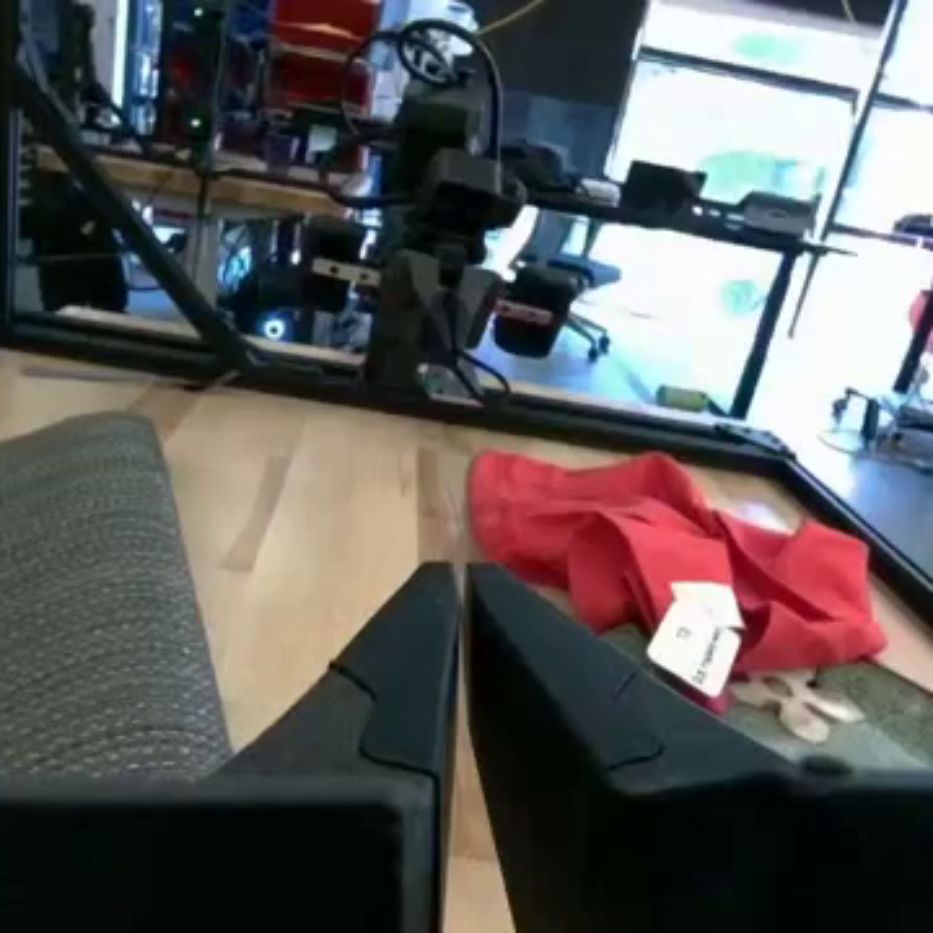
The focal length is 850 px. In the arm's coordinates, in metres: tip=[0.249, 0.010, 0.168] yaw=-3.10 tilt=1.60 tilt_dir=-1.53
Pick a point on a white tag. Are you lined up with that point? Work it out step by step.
White tag: pixel (698, 638)
Spot straight below the gripper: below the picture
Offset right in the picture: about 0.160 m
Offset up in the picture: about 0.261 m
Picture right, in the arm's axes = (cos(yaw), sin(yaw)) = (cos(-3.10), sin(-3.10)) = (-0.999, -0.042)
Picture up, in the arm's axes = (-sin(yaw), cos(yaw)) = (0.042, -0.999)
Move = offset right * picture right + offset up * picture up = 0.160 * (-0.999, -0.042) + 0.261 * (0.042, -0.999) = (-0.149, -0.267) m
New position = tip + move = (0.249, 0.010) + (-0.149, -0.267) = (0.100, -0.257) m
Distance to move = sqrt((-0.149)^2 + (-0.267)^2) = 0.306 m
Lined up (within 0.02 m)? 0.306 >= 0.02, so no
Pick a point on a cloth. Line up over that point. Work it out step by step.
Cloth: pixel (612, 532)
Spot straight below the gripper: below the picture
Offset right in the picture: about 0.130 m
Offset up in the picture: about 0.334 m
Picture right, in the arm's axes = (cos(yaw), sin(yaw)) = (cos(-3.10), sin(-3.10)) = (-0.999, -0.042)
Picture up, in the arm's axes = (-sin(yaw), cos(yaw)) = (0.042, -0.999)
Move = offset right * picture right + offset up * picture up = 0.130 * (-0.999, -0.042) + 0.334 * (0.042, -0.999) = (-0.116, -0.339) m
New position = tip + move = (0.249, 0.010) + (-0.116, -0.339) = (0.133, -0.329) m
Distance to move = sqrt((-0.116)^2 + (-0.339)^2) = 0.358 m
Lined up to begin with (within 0.02 m)? 0.358 >= 0.02, so no
